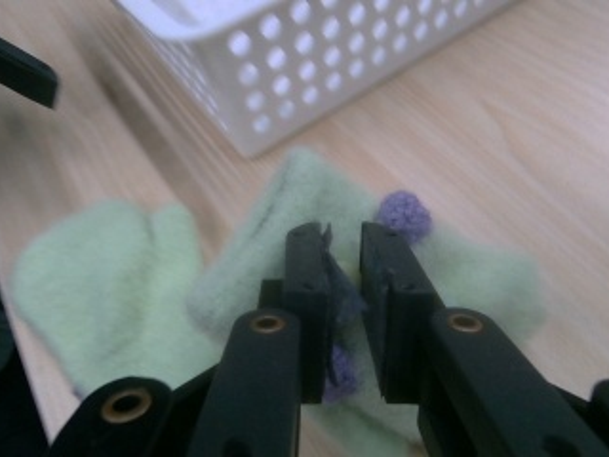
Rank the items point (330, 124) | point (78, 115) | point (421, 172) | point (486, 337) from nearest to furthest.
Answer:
point (486, 337) < point (421, 172) < point (330, 124) < point (78, 115)

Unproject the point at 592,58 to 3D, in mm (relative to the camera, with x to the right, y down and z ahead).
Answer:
(162, -96, 231)

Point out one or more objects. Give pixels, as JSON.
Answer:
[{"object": "purple pompom", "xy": [404, 214]}]

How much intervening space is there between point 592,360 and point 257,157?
6.89 inches

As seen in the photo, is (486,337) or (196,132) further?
(196,132)

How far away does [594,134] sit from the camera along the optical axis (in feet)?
0.68

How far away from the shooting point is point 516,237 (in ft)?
0.60

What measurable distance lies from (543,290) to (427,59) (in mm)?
149

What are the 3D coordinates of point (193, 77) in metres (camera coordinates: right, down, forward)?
(-0.054, -0.074, 0.201)

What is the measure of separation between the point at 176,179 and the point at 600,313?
0.21m

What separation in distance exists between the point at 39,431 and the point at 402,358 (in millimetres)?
263

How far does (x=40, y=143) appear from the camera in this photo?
253 mm

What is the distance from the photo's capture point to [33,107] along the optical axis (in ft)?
0.89

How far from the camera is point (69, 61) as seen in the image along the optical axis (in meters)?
0.29

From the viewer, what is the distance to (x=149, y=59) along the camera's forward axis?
0.28 metres

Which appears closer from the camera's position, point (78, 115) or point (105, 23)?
point (78, 115)

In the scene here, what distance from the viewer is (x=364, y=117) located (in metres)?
0.23

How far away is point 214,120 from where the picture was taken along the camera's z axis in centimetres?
23.1
